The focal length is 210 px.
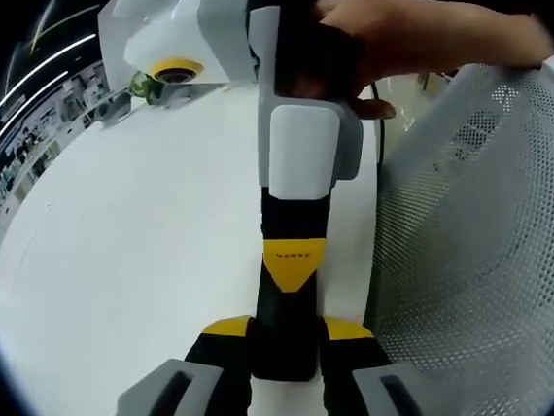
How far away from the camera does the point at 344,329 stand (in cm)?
8.1

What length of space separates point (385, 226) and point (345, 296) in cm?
7.6

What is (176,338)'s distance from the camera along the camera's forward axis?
0.114 metres

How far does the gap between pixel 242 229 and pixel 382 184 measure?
5.84 inches

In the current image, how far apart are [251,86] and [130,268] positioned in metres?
0.507

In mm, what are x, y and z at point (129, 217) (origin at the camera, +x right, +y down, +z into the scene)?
(-171, 10, 193)

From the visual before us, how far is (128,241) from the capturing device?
0.172 m

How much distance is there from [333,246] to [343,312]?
52 mm

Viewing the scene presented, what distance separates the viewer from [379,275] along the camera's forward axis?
13.7 cm

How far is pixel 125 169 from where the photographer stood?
0.264 meters

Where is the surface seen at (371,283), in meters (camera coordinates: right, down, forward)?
(0.069, 0.055, 0.131)

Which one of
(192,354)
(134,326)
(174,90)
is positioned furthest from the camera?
(174,90)

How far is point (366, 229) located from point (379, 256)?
2.4cm

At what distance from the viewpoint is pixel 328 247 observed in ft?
0.496

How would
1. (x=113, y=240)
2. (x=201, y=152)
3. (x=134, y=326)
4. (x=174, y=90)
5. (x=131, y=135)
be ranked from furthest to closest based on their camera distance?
(x=174, y=90) → (x=131, y=135) → (x=201, y=152) → (x=113, y=240) → (x=134, y=326)

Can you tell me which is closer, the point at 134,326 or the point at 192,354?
the point at 192,354

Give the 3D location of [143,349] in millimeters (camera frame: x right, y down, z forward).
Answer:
(-106, 107, 105)

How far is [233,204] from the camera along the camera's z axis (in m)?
0.192

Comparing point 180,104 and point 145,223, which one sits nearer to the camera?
point 145,223

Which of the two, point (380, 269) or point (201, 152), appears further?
point (201, 152)

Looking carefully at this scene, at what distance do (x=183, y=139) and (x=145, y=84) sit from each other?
414mm

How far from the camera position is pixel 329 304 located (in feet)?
0.400

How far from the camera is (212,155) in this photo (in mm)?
255
